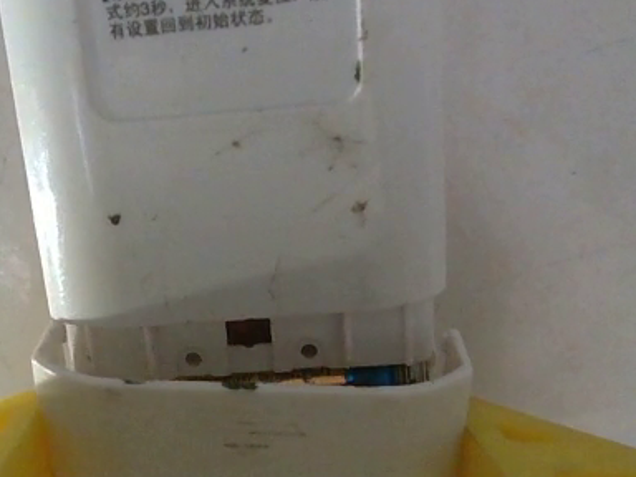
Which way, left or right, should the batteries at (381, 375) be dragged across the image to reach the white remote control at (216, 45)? left
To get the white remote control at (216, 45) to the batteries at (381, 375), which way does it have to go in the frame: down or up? down
